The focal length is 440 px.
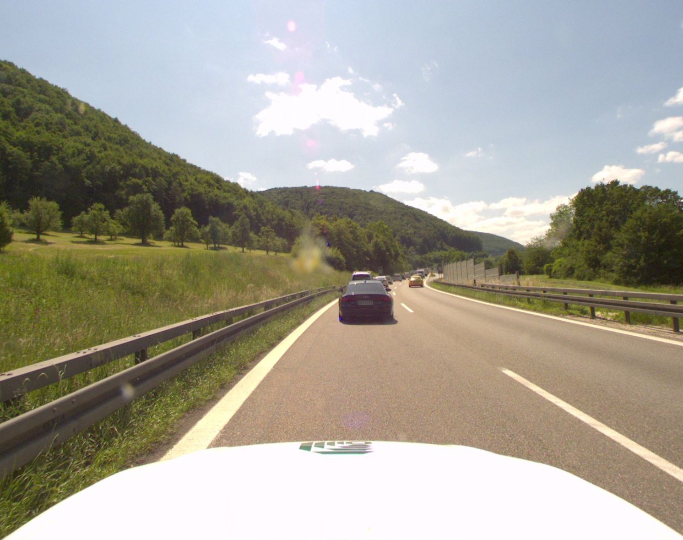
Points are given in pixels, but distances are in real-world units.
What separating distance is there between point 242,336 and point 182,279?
44.4 ft

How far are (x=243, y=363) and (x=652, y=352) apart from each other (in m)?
7.67

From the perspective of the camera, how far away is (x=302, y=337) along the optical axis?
37.4 ft

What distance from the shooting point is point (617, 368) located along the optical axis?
7307 millimetres

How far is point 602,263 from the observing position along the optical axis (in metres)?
62.8

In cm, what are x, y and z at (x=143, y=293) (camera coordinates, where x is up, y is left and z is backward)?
(-89, 738, -1633)

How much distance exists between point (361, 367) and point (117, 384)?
4.38m

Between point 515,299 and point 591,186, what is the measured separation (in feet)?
219

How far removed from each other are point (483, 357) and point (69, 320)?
8418 mm

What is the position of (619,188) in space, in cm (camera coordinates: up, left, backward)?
(1249, -4301, -7027)

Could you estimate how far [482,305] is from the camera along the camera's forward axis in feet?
72.1

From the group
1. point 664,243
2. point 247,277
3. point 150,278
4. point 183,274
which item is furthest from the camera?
point 664,243

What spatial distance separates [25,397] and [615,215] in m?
79.0

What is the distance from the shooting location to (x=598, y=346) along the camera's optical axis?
941 cm

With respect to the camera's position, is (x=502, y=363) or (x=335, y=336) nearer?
(x=502, y=363)

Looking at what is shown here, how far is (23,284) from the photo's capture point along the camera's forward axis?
442 inches

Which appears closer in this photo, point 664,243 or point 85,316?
point 85,316

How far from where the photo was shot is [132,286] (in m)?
16.4

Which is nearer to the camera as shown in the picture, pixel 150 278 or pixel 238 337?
pixel 238 337

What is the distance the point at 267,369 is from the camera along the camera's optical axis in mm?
7369

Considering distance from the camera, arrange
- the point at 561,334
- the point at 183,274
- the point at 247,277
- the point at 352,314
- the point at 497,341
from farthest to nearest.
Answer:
the point at 247,277, the point at 183,274, the point at 352,314, the point at 561,334, the point at 497,341

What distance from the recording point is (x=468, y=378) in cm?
664

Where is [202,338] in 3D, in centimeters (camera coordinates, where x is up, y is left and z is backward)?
(-98, 202, -637)
